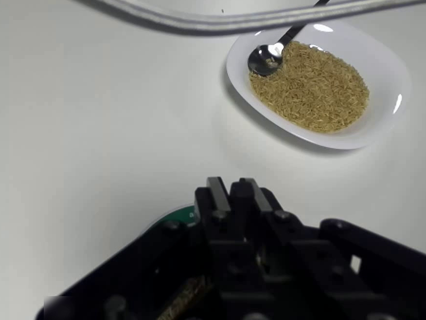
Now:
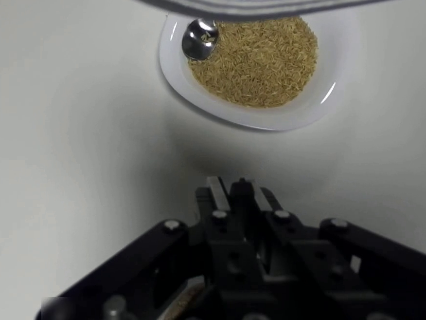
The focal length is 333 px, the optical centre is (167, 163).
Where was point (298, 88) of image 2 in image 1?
[343, 123]
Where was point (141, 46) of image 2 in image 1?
[211, 53]
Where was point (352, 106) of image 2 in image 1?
[391, 156]
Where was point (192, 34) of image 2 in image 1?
[260, 52]
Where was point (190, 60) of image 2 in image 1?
[251, 72]
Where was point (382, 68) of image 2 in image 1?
[425, 135]
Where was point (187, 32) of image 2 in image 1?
[256, 50]
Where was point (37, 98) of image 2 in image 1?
[109, 63]
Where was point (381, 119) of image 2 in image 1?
[417, 175]
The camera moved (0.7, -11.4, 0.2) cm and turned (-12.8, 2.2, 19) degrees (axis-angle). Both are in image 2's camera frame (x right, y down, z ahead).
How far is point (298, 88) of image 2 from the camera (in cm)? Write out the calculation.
Match in image 1: (343, 123)
Lens distortion: small
With the camera's turn undone = (343, 123) rotated by (12.8, -2.2, -19) degrees = (303, -11)
Parallax in y = -11 - 88 = -99 px
Pixels from centre = -11 - 163 = -174 px
Depth = (focal length · move down - pixels from centre · move ahead) / parallax = (333 · (-11.4) - (-174) · 0.2) / (-99) = (-3796.2 - (-34.8)) / (-99) = -3761.4 / (-99) = 38.0 cm
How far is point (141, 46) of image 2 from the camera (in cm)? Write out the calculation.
Match in image 1: (211, 53)
Lens distortion: small
With the camera's turn undone = (211, 53) rotated by (12.8, -2.2, -19) degrees = (147, -44)
Parallax in y = -44 - 46 = -90 px
Pixels from centre = -44 - 163 = -207 px
Depth = (focal length · move down - pixels from centre · move ahead) / parallax = (333 · (-11.4) - (-207) · 0.2) / (-90) = (-3796.2 - (-41.4)) / (-90) = -3754.8 / (-90) = 41.7 cm
